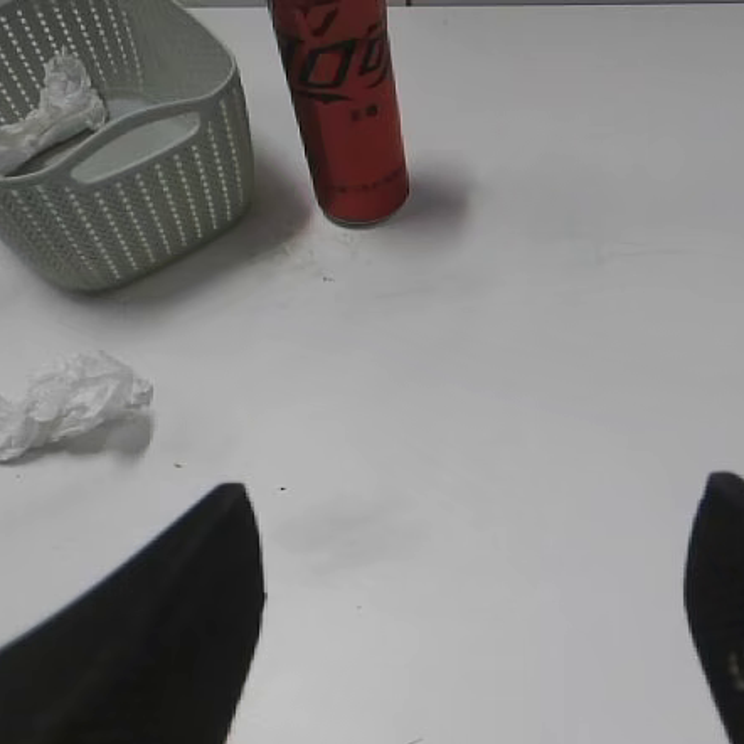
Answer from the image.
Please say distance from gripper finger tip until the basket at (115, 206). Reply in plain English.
Something like 357 mm.
